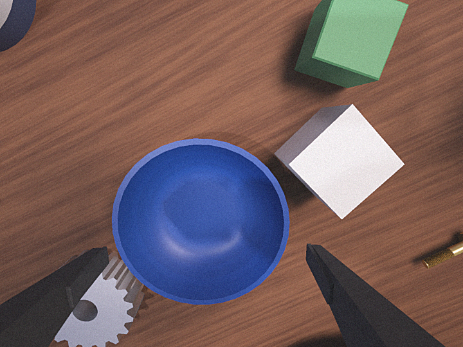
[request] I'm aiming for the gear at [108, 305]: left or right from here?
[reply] Left
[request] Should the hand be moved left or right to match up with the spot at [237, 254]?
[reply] Right
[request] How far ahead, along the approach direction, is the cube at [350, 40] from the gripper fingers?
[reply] 3.0 centimetres
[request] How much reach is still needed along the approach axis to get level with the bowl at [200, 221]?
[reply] 5.4 centimetres
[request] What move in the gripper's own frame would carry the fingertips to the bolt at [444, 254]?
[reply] 14.5 centimetres to the right; 3.1 centimetres down; 5.2 centimetres forward
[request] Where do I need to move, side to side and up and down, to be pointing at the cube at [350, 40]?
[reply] 6.3 centimetres to the right; 8.7 centimetres up
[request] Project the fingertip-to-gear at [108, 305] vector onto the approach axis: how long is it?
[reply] 3.3 centimetres
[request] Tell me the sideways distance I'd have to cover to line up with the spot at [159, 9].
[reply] 2.9 centimetres to the left
